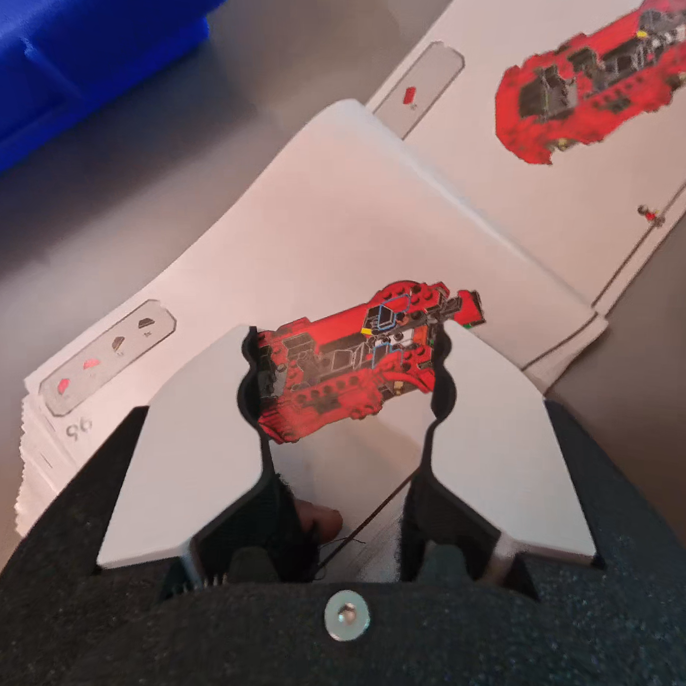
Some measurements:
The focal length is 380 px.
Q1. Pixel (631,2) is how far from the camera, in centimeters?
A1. Approx. 15.9 cm.

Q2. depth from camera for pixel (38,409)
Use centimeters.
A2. Approx. 15.4 cm.

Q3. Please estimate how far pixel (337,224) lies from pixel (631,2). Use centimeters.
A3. Approx. 15.3 cm.

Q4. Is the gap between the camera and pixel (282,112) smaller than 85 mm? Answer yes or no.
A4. No.

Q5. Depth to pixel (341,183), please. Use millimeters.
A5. Approx. 157 mm.

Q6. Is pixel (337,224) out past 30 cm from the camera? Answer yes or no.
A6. No.

